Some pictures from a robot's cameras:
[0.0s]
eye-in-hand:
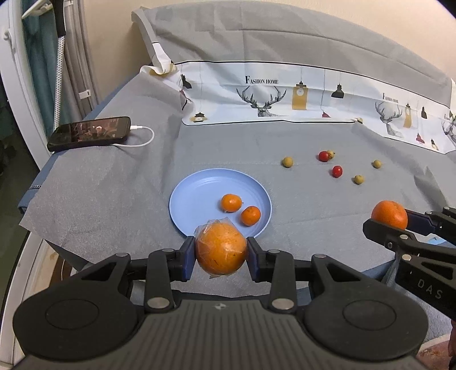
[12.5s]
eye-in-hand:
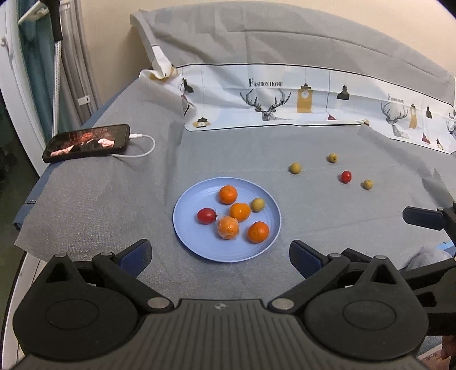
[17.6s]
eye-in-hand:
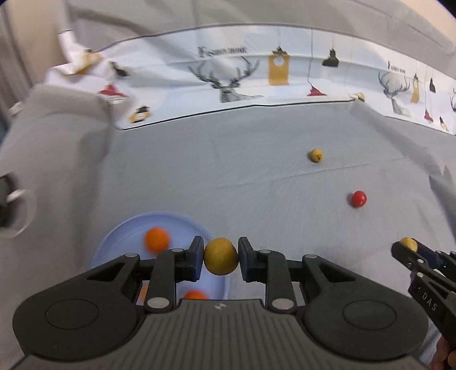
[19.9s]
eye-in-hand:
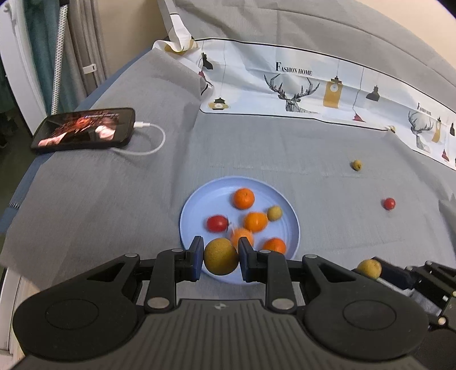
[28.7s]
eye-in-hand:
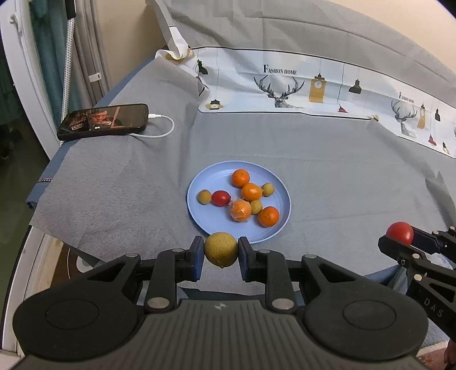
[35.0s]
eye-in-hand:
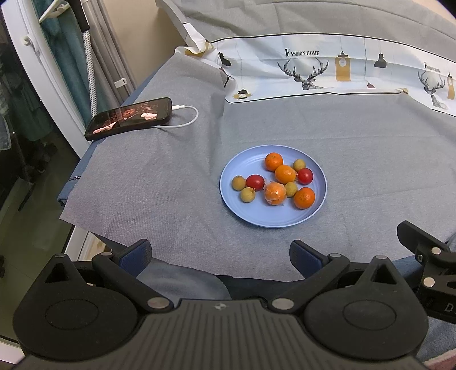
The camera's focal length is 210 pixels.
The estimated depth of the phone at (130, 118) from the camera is 32.6 cm.
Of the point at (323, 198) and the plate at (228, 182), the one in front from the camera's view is the point at (323, 198).
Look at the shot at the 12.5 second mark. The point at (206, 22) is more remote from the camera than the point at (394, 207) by 13.3 cm.
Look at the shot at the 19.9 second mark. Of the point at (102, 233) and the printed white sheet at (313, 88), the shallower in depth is the point at (102, 233).
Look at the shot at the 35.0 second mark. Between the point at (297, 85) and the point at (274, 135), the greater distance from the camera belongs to the point at (297, 85).
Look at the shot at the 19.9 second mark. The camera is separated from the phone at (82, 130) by 23.5 cm.
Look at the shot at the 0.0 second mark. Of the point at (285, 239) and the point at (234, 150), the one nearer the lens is the point at (285, 239).
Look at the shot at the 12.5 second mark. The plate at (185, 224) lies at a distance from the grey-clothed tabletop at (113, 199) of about 14.8 cm.
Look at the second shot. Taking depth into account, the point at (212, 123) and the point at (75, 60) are 65.7 cm apart.
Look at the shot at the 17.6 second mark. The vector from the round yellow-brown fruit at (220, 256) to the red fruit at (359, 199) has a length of 33.0 cm.
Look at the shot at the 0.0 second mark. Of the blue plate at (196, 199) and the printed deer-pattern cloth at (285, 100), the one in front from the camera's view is the blue plate.
